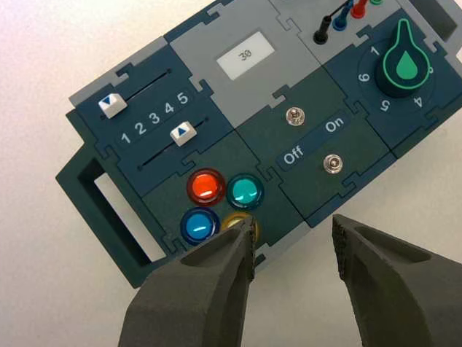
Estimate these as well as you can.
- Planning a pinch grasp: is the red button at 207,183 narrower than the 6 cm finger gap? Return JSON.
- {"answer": true}
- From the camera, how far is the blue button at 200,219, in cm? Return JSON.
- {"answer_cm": 26.1}
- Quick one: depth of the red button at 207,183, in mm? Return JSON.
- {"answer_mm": 265}
